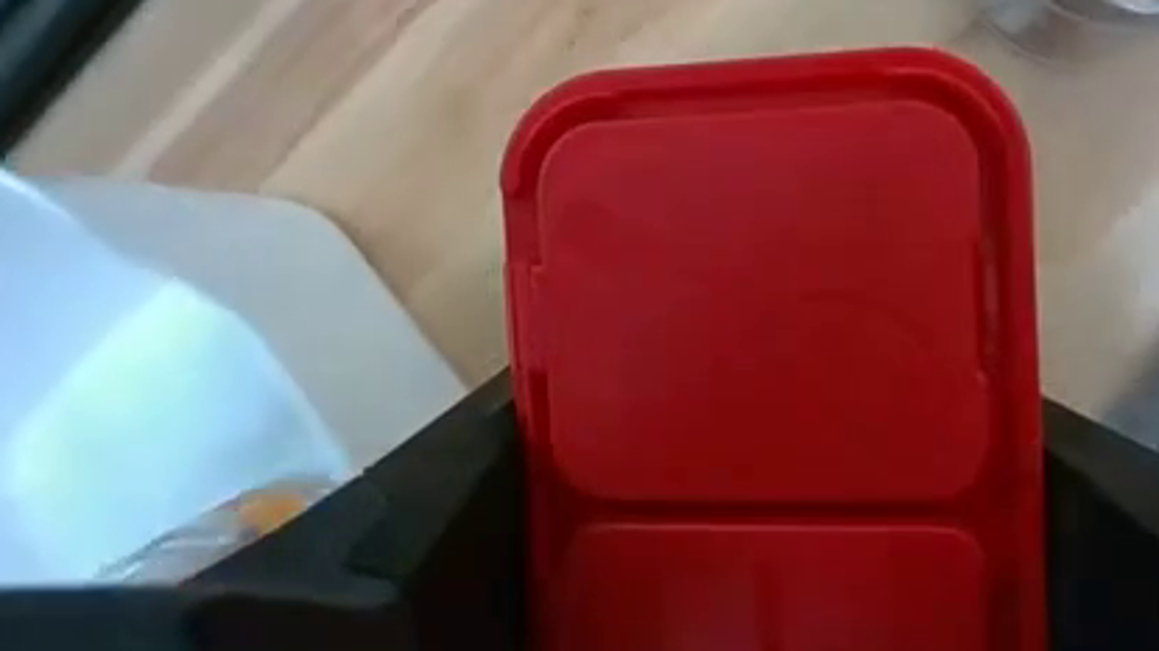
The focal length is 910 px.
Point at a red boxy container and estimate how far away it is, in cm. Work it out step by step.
Pixel: (772, 272)
Edges: (520, 408), (1036, 387)
Size in the image = √((1036 − 520)² + (408 − 387)²) = 516 px
Physical size ≈ 4.5 cm
Depth = focal length × physical size / size in the image = 910 × 4.5 / 516 = 7.9 cm
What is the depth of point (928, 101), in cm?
7.4
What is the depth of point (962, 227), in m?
0.073
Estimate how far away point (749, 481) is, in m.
0.077
